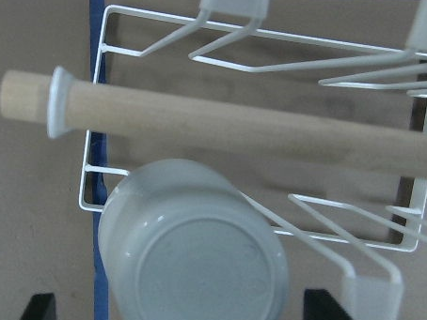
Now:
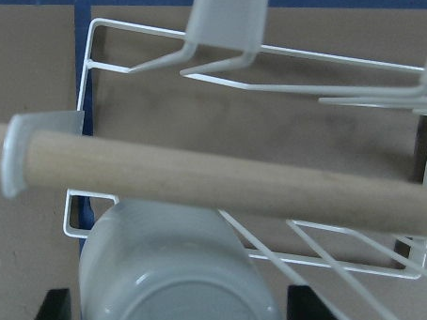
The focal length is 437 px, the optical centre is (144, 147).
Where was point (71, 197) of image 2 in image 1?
[86, 173]
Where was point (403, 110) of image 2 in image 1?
[399, 91]
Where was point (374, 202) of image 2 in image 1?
[365, 142]
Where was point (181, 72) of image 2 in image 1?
[191, 55]
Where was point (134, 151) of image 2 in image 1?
[159, 97]
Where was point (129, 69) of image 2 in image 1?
[141, 53]
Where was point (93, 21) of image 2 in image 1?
[107, 7]
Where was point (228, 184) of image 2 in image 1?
[239, 125]
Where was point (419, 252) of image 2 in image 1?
[415, 223]
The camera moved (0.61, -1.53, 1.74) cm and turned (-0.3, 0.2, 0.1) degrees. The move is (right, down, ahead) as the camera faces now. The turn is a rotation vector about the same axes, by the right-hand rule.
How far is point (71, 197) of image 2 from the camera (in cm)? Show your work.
In image 1: (86, 173)
Lens distortion: small
With the camera's turn undone = (86, 173) rotated by (0.3, -0.2, -0.1) degrees = (85, 171)
Parallax in y = 171 - 197 = -26 px
Pixels from centre = 171 - 147 = 24 px
Depth = (focal length * move down - pixels from centre * move ahead) / parallax = (437 * (-1.53) - 24 * 1.74) / (-26) = (-668.61 - 41.76) / (-26) = -710.37 / (-26) = 27.3 cm
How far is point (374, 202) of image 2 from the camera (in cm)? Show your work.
In image 1: (365, 142)
Lens distortion: small
With the camera's turn undone = (365, 142) rotated by (0.3, -0.2, -0.1) degrees = (363, 139)
Parallax in y = 139 - 202 = -63 px
Pixels from centre = 139 - 147 = -8 px
Depth = (focal length * move down - pixels from centre * move ahead) / parallax = (437 * (-1.53) - (-8) * 1.74) / (-63) = (-668.61 - (-13.92)) / (-63) = -654.69 / (-63) = 10.4 cm
